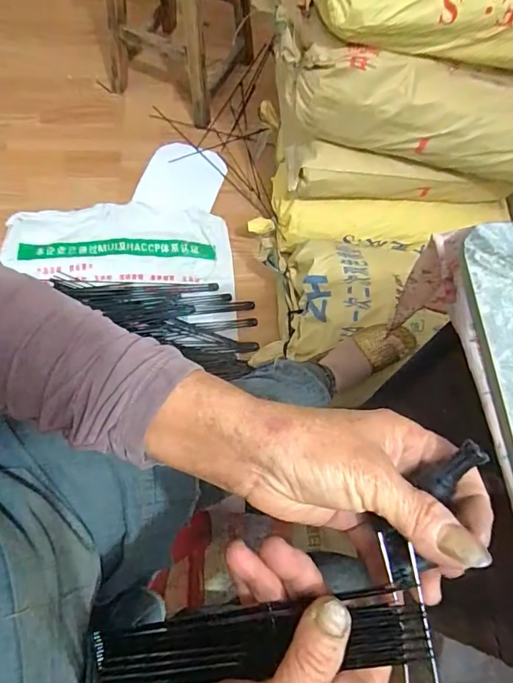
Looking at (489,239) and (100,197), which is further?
(100,197)

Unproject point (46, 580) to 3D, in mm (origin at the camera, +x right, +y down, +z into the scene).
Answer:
(-142, 162, 299)

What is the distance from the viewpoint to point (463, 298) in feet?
1.187

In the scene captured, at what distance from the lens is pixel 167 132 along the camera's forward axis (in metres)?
1.534

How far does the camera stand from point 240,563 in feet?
0.762

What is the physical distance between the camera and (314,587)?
0.226 metres

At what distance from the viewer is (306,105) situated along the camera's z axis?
0.974 m

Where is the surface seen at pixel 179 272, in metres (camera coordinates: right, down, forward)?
(-0.210, -0.188, 1.247)

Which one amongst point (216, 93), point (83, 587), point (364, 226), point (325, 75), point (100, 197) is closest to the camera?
point (83, 587)

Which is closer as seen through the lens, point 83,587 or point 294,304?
point 83,587

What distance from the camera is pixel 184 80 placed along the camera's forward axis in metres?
1.554

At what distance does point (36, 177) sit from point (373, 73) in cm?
107.0

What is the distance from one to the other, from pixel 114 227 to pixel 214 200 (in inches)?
11.76

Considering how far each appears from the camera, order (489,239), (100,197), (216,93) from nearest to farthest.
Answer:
(489,239)
(100,197)
(216,93)

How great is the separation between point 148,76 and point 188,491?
160.2 cm

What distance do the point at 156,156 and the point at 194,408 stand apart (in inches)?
54.84

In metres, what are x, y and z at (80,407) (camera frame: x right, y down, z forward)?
(-0.093, 0.035, 0.238)

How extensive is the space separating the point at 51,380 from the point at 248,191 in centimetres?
123.3

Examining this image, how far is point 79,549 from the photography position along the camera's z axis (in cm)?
35.4

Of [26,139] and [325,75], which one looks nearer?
[325,75]

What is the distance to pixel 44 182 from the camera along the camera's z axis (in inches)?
56.72

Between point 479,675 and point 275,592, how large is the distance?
89.2 centimetres

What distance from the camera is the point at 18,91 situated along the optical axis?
63.70 inches
